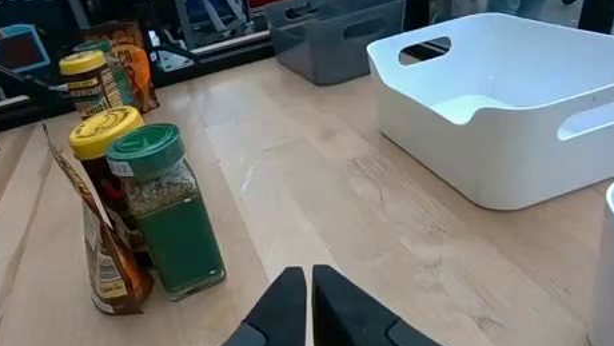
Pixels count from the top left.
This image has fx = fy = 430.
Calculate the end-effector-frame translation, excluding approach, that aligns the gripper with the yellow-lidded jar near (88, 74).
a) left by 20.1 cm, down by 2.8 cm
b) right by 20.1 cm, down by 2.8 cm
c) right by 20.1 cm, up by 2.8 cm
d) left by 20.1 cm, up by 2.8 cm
d

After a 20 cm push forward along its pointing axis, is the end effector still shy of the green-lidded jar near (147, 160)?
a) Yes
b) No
b

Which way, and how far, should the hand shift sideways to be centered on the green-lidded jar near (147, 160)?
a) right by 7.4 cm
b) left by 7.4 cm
b

